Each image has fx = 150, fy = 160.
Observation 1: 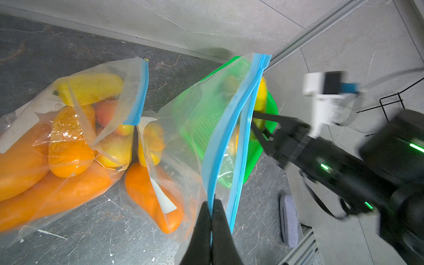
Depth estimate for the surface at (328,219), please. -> 598mm.
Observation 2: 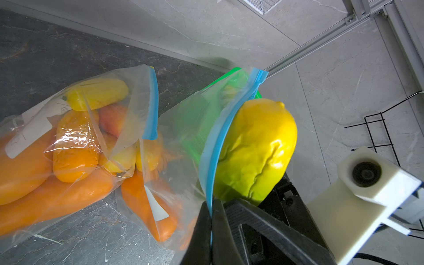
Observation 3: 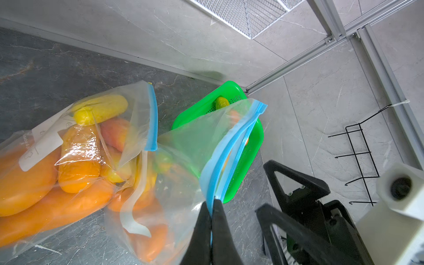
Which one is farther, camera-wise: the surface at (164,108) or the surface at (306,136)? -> The surface at (306,136).
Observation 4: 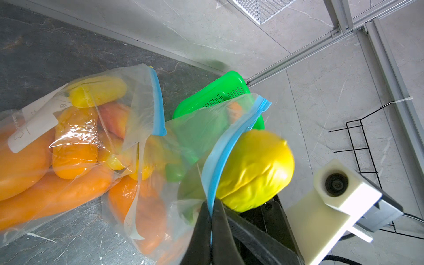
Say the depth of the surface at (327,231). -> 121mm.
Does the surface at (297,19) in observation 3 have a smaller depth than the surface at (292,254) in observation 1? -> Yes.
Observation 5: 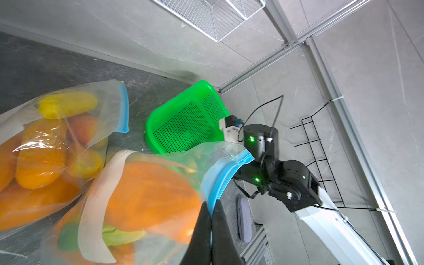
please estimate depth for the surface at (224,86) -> 889mm.
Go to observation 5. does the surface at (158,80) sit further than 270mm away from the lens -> Yes.
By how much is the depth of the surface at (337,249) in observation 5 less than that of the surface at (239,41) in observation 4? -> 266mm.
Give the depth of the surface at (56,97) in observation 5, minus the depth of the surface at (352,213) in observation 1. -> 36mm.
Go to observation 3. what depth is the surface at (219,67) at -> 617mm.
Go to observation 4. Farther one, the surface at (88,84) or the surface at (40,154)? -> The surface at (88,84).
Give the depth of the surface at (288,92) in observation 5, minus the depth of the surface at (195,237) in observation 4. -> 624mm.
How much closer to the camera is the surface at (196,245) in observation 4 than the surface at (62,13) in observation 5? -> 277mm.
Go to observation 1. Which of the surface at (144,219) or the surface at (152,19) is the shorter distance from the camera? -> The surface at (144,219).
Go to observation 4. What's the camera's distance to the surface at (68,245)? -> 262mm.
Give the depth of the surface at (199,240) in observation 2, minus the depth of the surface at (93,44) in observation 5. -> -361mm.
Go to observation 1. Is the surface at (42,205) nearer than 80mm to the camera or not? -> No.
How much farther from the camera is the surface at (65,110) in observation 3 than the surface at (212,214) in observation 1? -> 154mm.
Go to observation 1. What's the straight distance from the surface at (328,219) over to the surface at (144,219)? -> 697mm.
